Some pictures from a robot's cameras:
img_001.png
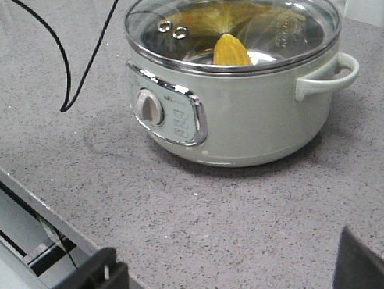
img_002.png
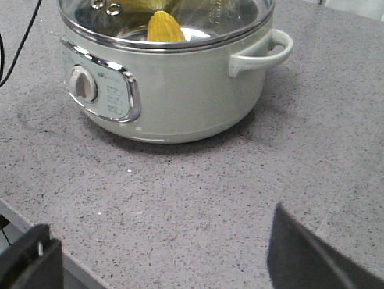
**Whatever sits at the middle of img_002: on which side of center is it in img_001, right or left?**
Right.

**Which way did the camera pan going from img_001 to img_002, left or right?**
Right.

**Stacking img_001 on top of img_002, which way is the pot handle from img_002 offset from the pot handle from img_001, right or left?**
Left.

